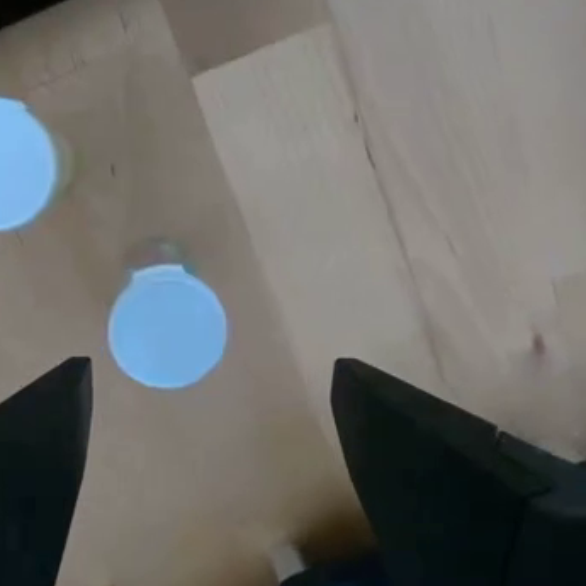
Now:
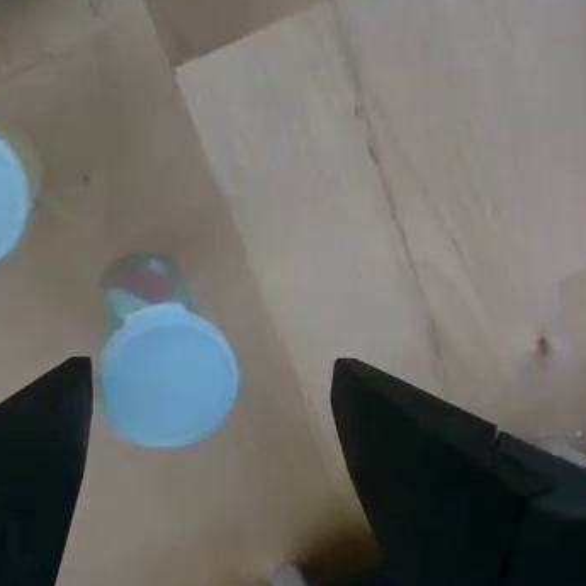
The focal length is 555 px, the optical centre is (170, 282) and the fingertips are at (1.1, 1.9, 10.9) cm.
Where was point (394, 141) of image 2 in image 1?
[390, 146]
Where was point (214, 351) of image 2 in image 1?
[209, 308]
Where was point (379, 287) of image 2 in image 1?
[376, 283]
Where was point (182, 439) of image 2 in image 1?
[182, 382]
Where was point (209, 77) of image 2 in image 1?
[222, 86]
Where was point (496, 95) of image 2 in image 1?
[487, 106]
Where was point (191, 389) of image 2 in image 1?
[188, 339]
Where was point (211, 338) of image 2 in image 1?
[206, 297]
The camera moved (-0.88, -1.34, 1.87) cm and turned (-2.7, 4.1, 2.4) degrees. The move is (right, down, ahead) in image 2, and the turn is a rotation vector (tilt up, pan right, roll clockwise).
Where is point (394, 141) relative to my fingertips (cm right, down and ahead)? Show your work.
Match in image 1: (390, 146)
Lens distortion: small
With the camera's turn undone = (390, 146) rotated by (2.7, -4.1, -2.4) degrees = (341, 113)
Disparity in x = 341 - 394 = -53 px
Pixels from centre = 341 - 170 = 171 px
Depth = (focal length * move right - pixels from centre * move ahead) / disparity = (555 * (-0.88) - 171 * 1.87) / (-53) = (-488.4 - 319.77) / (-53) = -808.17 / (-53) = 15.2 cm
Right of the camera = (x - centre x) * depth / focal length = (394 - 170) * 15.2 / 555 = 6.1 cm
Down from the camera = (y - centre y) * depth / focal length = (141 - 282) * 15.2 / 555 = -3.9 cm
From the fingertips = (right, down, depth) - fingertips = (6.1, -3.9, 15.2) - (1.1, 1.9, 10.9) = (5.0, -5.8, 4.3) cm
Between the fingers? no
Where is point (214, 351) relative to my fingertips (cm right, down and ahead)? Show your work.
Match in image 1: (209, 308)
Lens distortion: small
With the camera's turn undone = (209, 308) rotated by (2.7, -4.1, -2.4) degrees = (170, 281)
Disparity in y = 281 - 351 = -70 px
Pixels from centre = 281 - 282 = -1 px
Depth = (focal length * move down - pixels from centre * move ahead) / disparity = (555 * (-1.34) - (-1) * 1.87) / (-70) = (-743.7 - (-1.87)) / (-70) = -741.83 / (-70) = 10.6 cm
Right of the camera = (x - centre x) * depth / focal length = (214 - 170) * 10.6 / 555 = 0.8 cm
Down from the camera = (y - centre y) * depth / focal length = (351 - 282) * 10.6 / 555 = 1.3 cm
From the fingertips = (right, down, depth) - fingertips = (0.8, 1.3, 10.6) - (1.1, 1.9, 10.9) = (-0.3, -0.6, -0.3) cm
Between the fingers? yes
